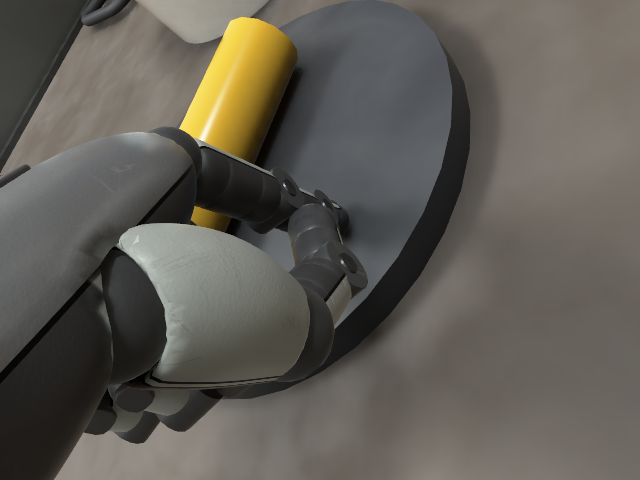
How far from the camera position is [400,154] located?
0.615 feet

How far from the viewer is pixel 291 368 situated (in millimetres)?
104

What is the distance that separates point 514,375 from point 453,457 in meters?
0.03

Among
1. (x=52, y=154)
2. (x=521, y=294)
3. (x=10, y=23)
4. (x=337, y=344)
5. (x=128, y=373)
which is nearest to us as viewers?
(x=128, y=373)

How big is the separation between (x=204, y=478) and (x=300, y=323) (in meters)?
0.13

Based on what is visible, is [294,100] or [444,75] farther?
[294,100]

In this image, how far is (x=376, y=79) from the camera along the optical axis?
210mm

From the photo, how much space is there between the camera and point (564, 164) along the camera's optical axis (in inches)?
6.59

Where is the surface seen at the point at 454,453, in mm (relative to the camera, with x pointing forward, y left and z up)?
(150, -35, -56)

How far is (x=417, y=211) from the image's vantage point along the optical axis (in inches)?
6.90

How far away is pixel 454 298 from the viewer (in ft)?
0.56

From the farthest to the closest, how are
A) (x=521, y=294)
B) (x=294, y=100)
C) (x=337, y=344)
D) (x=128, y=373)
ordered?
(x=294, y=100) > (x=337, y=344) > (x=521, y=294) > (x=128, y=373)

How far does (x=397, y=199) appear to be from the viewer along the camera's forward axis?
181 millimetres

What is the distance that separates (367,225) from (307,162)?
0.138 feet

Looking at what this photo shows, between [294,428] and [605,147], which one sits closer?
[605,147]

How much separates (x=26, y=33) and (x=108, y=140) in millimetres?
3325

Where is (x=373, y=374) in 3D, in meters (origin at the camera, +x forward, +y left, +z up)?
(0.177, -0.017, -0.042)

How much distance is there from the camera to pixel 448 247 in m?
0.18

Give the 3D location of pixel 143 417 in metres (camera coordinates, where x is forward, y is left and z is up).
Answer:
(0.124, 0.038, -0.038)

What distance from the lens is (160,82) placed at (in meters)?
0.38

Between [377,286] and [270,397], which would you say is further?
[270,397]

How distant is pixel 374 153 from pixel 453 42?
0.209 feet

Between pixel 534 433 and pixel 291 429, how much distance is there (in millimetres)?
79
